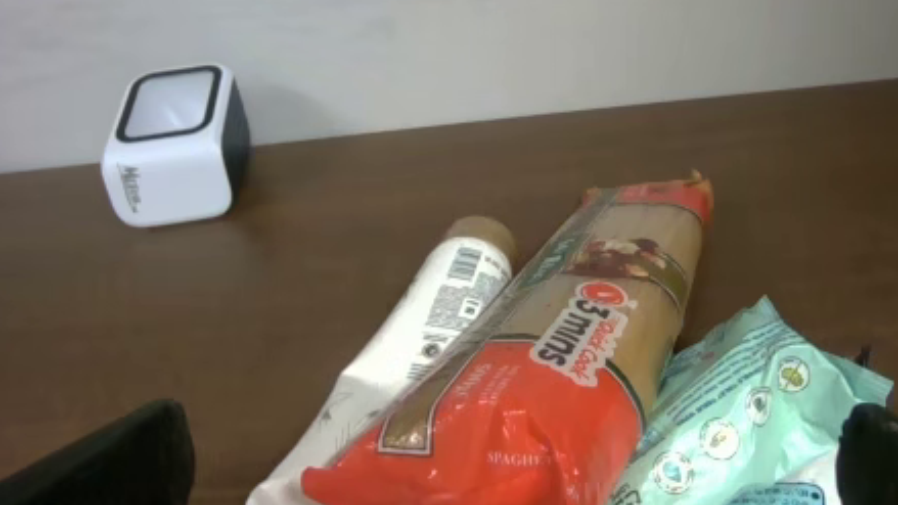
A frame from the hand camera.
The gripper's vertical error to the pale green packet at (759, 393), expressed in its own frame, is 9.6 cm down.
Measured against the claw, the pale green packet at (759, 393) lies right.
